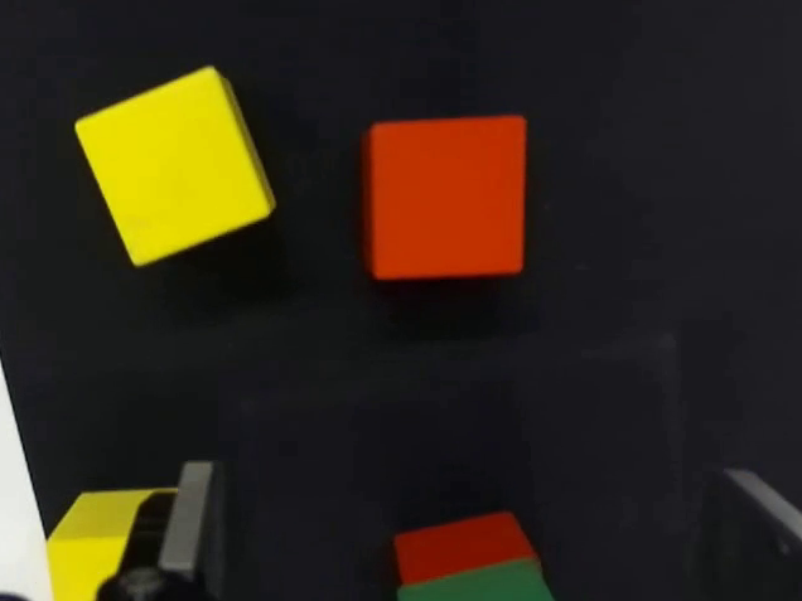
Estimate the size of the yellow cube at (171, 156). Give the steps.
Real size ≈ 5.0 cm
Endpoints: (146, 92), (205, 240)
Size in pixels = √((205 - 146)² + (240 - 92)²) = 159 px
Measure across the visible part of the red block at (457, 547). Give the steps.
Real size ≈ 4.9 cm
Endpoints: (397, 560), (523, 534)
Size in pixels = √((523 - 397)² + (560 - 534)²) = 129 px
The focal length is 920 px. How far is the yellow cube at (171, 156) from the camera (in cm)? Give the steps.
Distance from the camera = focal length × real size / size in pixels = 920 × 5.0 / 159 = 28.9 cm
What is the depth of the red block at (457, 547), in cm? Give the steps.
Distance from the camera = focal length × real size / size in pixels = 920 × 4.9 / 129 = 34.9 cm
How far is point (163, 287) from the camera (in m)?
0.36
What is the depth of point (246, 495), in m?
0.38
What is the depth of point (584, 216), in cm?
34.8
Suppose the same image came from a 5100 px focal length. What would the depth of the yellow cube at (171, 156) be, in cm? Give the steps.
Distance from the camera = focal length × real size / size in pixels = 5100 × 5.0 / 159 = 160.4 cm
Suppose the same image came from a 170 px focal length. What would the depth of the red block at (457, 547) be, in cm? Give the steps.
Distance from the camera = focal length × real size / size in pixels = 170 × 4.9 / 129 = 6.5 cm
